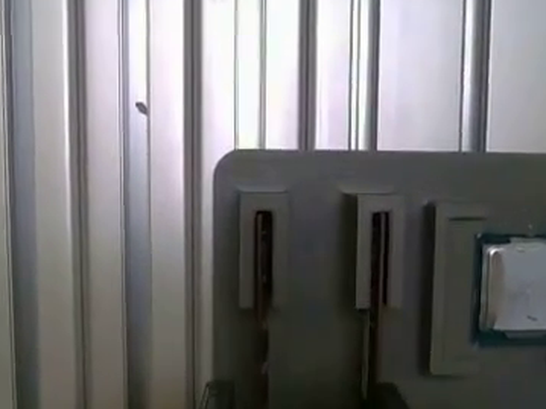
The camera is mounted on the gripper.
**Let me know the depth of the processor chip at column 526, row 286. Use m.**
~0.199 m

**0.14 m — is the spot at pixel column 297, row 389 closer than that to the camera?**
no

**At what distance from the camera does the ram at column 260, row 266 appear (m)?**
~0.188 m

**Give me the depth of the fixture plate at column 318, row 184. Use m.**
~0.204 m

